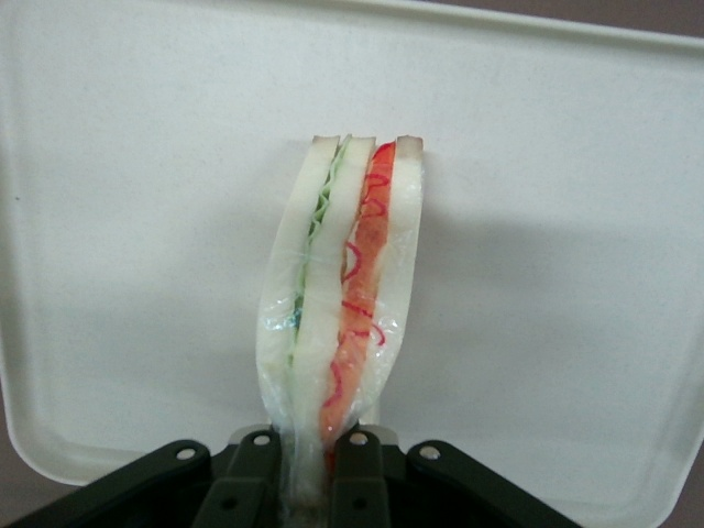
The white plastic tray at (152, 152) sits 8 inches from the camera.
